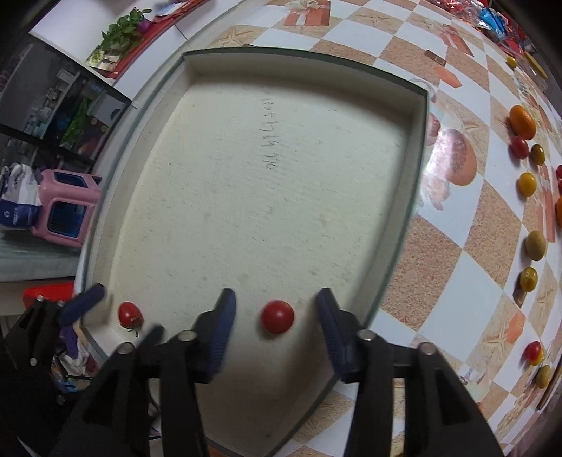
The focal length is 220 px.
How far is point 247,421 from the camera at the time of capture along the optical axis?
0.13m

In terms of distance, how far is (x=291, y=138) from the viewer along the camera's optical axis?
13.6 centimetres

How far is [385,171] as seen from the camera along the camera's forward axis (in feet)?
0.40

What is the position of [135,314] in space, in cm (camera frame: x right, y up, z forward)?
(-11.8, -6.3, 14.6)

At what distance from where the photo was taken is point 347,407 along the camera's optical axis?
0.381ft

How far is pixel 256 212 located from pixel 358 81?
12.0 centimetres

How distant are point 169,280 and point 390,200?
165 millimetres

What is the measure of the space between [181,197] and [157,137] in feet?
0.25

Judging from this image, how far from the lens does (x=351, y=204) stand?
0.413ft

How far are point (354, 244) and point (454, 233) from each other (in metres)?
0.08

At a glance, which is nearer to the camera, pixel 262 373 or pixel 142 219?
pixel 262 373

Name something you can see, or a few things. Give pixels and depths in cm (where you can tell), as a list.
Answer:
- checkered worktop (439, 260): 11.2 cm
- fruit (522, 121)
- white tray (420, 115): 10.2 cm

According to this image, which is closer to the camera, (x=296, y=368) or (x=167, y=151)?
(x=296, y=368)

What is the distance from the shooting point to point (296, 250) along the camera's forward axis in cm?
13.0

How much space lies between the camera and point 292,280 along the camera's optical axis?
0.13 metres

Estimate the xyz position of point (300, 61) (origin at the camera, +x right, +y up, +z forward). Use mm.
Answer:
(18, 130, 117)

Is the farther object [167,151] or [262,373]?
[167,151]

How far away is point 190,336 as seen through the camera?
7.3cm
